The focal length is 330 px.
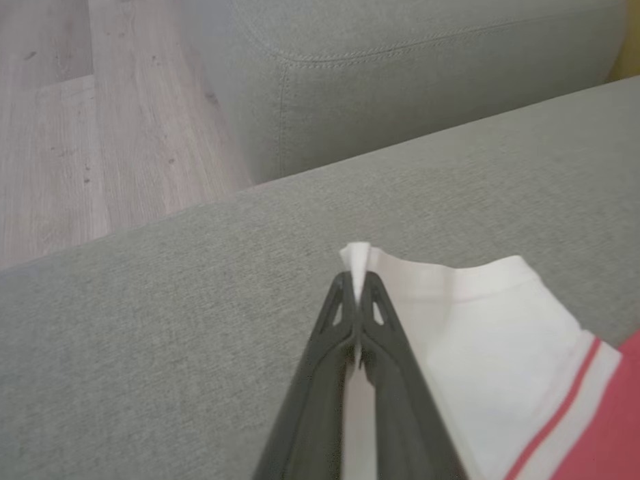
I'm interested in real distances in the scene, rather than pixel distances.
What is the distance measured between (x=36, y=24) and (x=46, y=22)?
25 millimetres

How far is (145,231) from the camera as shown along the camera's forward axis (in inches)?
8.11

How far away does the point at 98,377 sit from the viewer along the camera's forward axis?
156 mm

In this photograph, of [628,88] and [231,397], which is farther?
[628,88]

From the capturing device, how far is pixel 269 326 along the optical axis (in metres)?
0.16

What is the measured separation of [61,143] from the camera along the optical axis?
0.74m

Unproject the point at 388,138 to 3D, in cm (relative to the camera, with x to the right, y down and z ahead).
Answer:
(8.1, -11.8, 38.8)

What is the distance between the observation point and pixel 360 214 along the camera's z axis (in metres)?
0.20

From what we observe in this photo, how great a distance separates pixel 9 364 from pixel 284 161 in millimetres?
298

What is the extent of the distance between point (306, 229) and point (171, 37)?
969 millimetres

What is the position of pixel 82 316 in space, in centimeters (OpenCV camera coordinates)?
(-11.9, 3.9, 17.6)

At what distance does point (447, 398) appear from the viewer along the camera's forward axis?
13.2 cm

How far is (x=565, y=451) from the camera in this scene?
114 millimetres

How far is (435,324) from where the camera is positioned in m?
0.15

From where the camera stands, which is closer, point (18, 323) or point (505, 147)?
point (18, 323)

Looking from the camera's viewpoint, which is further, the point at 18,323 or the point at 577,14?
the point at 577,14

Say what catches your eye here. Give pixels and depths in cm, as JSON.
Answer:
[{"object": "white sleeve", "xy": [500, 319], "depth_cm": 14.5}]

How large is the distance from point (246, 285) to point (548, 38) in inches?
18.29
